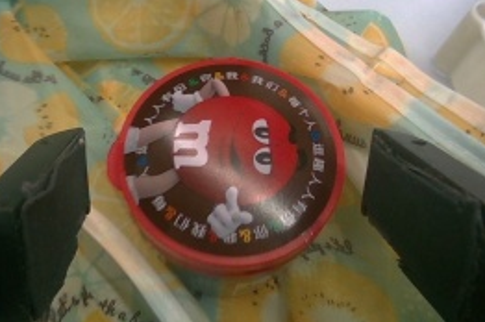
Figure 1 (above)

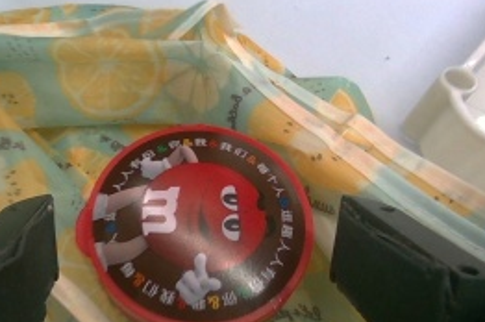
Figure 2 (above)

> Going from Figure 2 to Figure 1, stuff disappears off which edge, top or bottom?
top
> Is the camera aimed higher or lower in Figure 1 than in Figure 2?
lower
